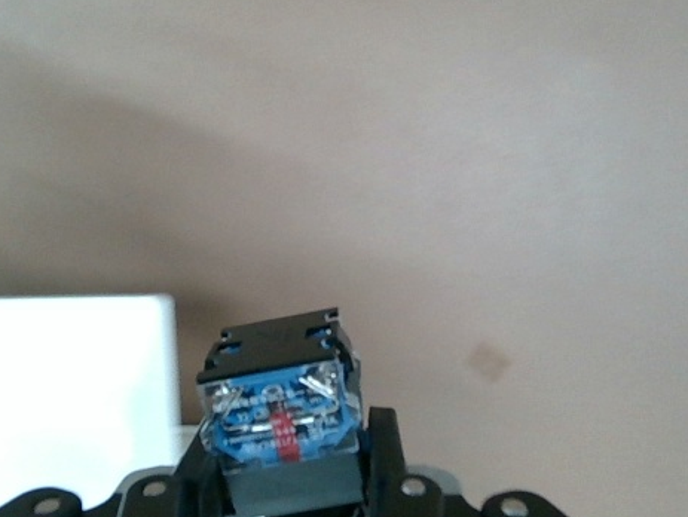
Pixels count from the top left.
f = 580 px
How far is the spot at x=366, y=262 from the spot at x=272, y=332?
[A] 494mm
[B] 326mm
[C] 215mm
[D] 748mm
Answer: [B] 326mm
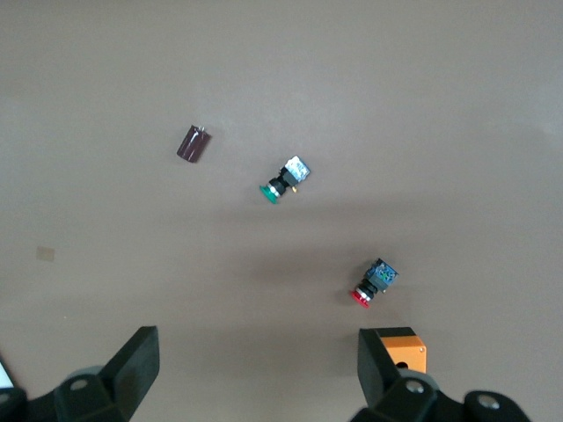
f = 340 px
How far is the spot at x=262, y=322 from the spot at x=87, y=360?
[A] 1247mm
[B] 633mm
[C] 321mm
[D] 2457mm
Answer: [C] 321mm
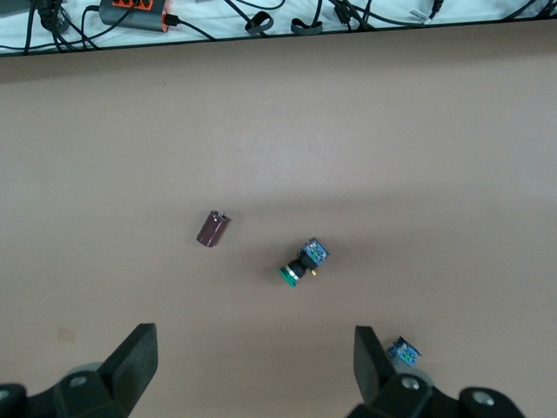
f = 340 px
How far is the spot at x=5, y=115 from the spot at x=124, y=98?
[A] 69mm
[B] 332mm
[C] 117mm
[D] 197mm
Answer: [D] 197mm
